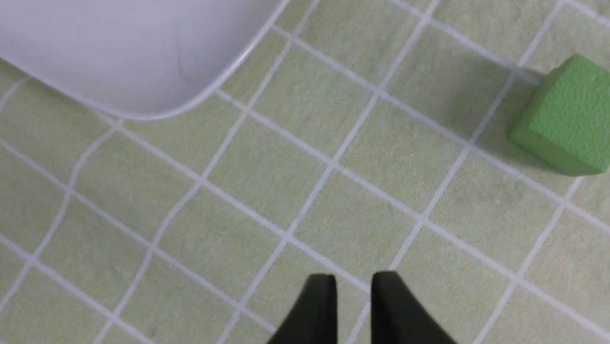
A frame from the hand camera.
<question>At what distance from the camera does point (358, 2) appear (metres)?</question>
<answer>About 0.247 metres.</answer>
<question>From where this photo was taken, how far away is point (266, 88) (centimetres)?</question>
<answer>About 24.8 centimetres.</answer>
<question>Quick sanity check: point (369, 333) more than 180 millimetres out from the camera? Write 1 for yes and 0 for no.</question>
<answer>1</answer>
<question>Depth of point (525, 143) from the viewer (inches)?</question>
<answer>About 8.7 inches.</answer>
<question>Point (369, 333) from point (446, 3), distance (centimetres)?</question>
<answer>About 15.4 centimetres.</answer>
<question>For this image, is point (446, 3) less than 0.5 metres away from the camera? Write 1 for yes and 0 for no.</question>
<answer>1</answer>
